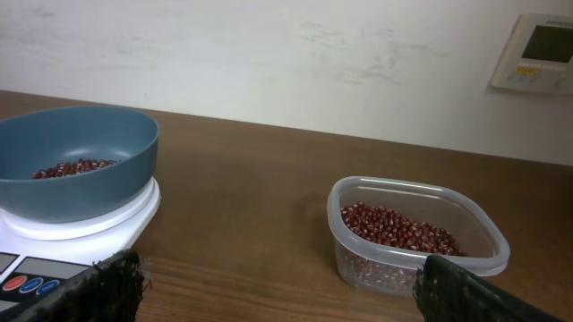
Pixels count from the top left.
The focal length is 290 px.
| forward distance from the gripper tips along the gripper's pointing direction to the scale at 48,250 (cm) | 13.4 |
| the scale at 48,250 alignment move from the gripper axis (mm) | 219 to the left, 116 down |
